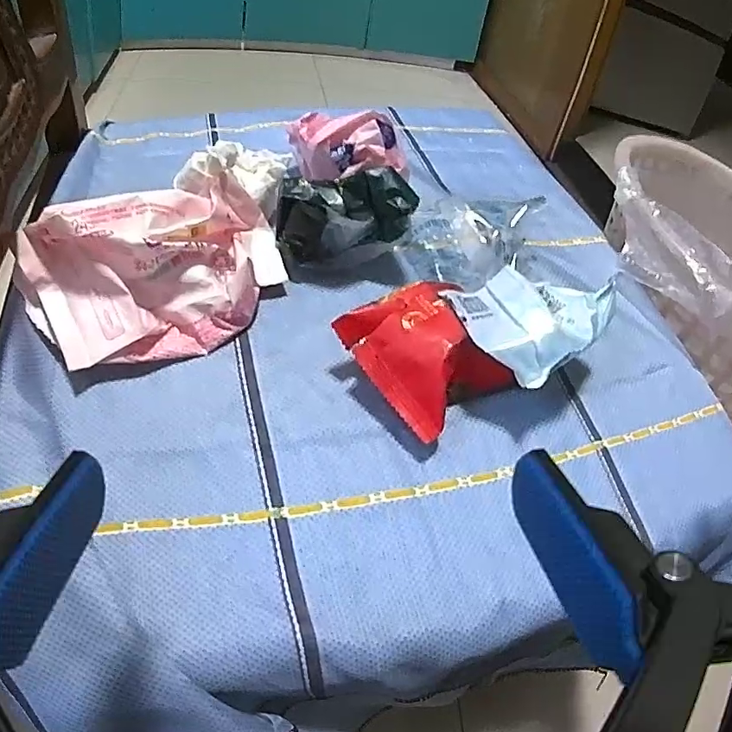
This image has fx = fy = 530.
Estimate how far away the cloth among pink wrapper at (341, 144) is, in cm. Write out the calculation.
True size ≈ 7.1 cm
Opposite edges: (293, 148), (397, 141)
Size in the image = √((397 - 293)² + (148 - 141)²) = 104 px
Depth = focal length × true size / size in the image = 530 × 7.1 / 104 = 36.2 cm
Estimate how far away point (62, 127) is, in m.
0.383
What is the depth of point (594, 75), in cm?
124.1
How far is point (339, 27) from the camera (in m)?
1.681
